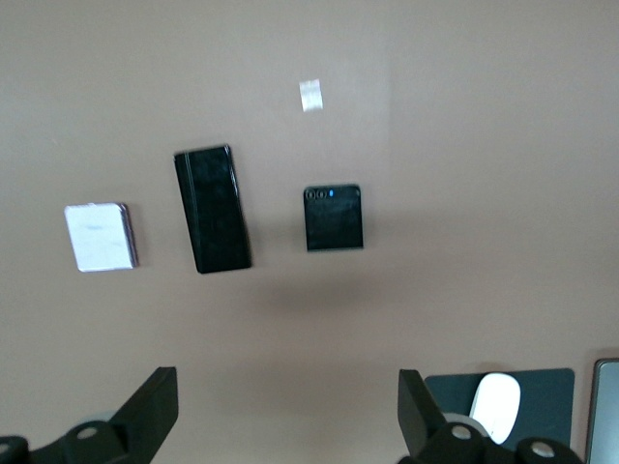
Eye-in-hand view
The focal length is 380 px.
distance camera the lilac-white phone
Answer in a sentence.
The depth is 0.480 m.
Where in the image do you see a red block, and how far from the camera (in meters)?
I can't answer that: there isn't a red block in the photo.
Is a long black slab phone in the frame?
Yes.
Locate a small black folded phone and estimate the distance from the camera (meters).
(333, 216), 0.469 m
